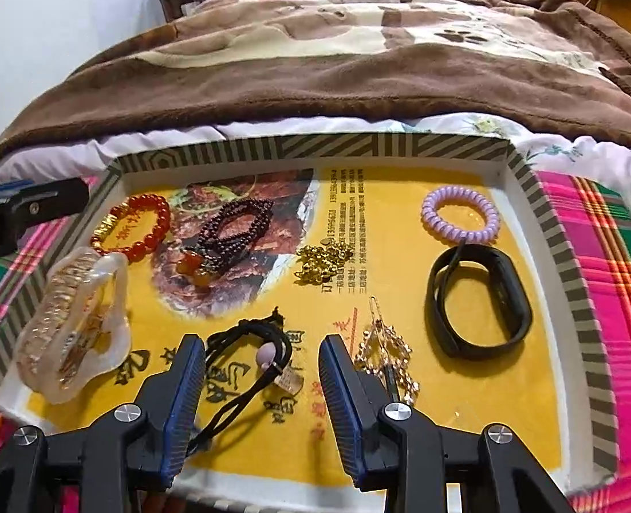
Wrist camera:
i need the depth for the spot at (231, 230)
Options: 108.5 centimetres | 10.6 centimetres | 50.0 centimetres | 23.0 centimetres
23.0 centimetres
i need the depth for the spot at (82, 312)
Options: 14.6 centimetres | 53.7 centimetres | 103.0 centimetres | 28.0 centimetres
14.6 centimetres
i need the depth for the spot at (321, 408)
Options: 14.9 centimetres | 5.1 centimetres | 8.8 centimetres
14.9 centimetres
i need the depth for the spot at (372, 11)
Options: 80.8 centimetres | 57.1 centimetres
80.8 centimetres
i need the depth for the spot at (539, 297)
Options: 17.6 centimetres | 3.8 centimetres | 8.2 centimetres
17.6 centimetres
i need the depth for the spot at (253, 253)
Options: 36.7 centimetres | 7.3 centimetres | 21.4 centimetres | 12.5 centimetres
21.4 centimetres
